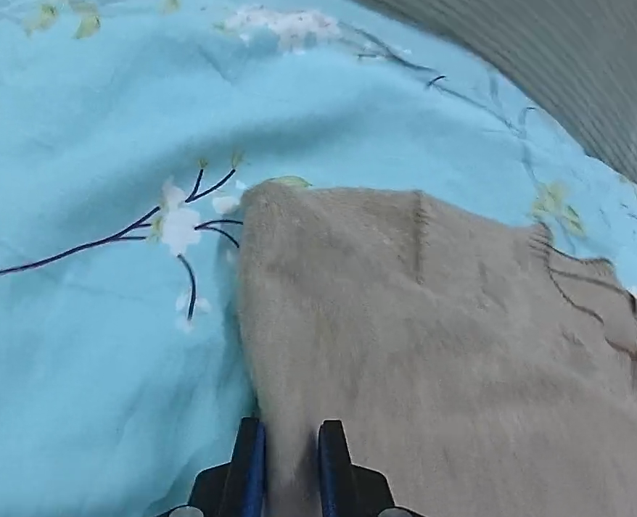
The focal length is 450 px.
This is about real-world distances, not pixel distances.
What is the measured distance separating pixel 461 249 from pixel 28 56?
244mm

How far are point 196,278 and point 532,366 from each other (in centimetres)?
15.6

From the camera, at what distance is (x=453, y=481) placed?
14.2 cm

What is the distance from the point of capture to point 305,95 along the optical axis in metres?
0.216

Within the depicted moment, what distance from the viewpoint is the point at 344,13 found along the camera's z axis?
27.3 cm

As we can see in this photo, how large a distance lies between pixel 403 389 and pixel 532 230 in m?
0.165

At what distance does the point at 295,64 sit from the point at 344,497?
0.210 meters

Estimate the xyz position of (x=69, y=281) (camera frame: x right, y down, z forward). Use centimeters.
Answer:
(-8.5, 0.6, 13.6)

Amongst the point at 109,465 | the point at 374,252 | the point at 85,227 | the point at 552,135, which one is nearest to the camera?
the point at 109,465

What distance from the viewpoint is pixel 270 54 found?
22.2 centimetres

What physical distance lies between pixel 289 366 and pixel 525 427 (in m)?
0.111

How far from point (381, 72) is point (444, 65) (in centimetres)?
7.5

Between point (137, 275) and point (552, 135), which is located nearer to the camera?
point (137, 275)

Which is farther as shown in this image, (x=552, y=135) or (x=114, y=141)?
(x=552, y=135)

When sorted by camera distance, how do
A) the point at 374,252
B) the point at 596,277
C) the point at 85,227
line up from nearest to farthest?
the point at 85,227 → the point at 374,252 → the point at 596,277

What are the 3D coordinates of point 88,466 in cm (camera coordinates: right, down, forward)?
(-6.6, 5.8, 10.6)

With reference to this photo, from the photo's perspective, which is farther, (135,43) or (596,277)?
(596,277)

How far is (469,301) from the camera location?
7.92 inches

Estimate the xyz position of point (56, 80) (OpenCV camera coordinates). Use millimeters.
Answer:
(-122, -89, 176)

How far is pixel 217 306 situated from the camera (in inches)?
6.10

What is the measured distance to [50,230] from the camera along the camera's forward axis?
0.137 meters

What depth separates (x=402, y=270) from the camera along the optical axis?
191mm

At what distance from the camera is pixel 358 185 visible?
0.715 feet
